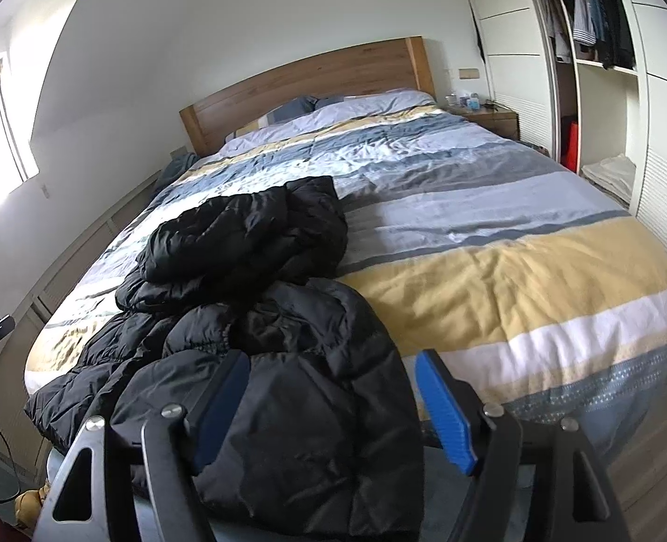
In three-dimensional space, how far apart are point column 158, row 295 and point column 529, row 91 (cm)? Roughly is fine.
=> about 202cm
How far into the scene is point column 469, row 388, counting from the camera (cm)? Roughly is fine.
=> about 8cm
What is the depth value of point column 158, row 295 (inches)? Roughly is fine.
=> about 15in
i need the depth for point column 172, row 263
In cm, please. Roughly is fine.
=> about 36cm
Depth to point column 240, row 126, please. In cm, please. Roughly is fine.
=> about 187cm
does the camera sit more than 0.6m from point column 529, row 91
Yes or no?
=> yes
